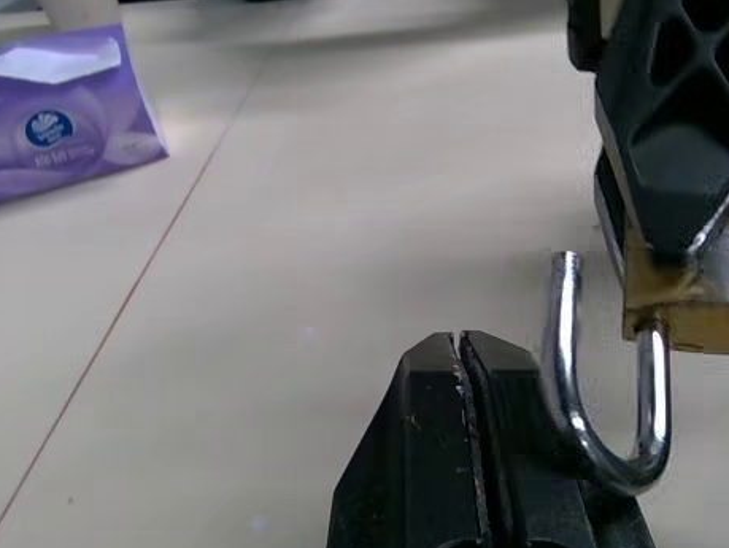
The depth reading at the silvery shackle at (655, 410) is 0.06 m.
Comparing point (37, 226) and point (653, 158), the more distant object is point (37, 226).
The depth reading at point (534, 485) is 0.06 m.
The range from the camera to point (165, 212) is 0.38 m.
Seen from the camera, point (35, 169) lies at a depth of 0.41 m.
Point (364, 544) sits 0.06 m from the camera.
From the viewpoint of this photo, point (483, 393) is 0.07 m away.
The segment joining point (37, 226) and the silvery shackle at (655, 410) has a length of 0.41 m.
